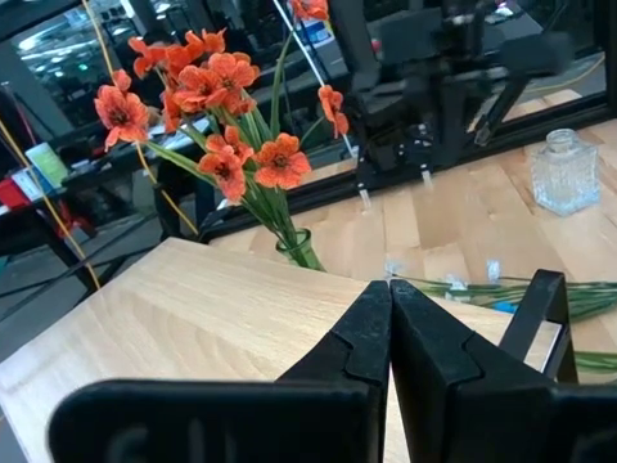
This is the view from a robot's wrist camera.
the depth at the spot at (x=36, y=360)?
I'd estimate 36.8 cm.

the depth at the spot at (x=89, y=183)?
I'd estimate 228.4 cm.

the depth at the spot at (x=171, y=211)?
I'd estimate 233.5 cm.

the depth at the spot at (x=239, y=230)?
I'd estimate 79.4 cm.

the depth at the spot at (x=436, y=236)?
I'd estimate 54.1 cm.

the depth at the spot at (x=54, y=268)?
I'd estimate 369.2 cm.

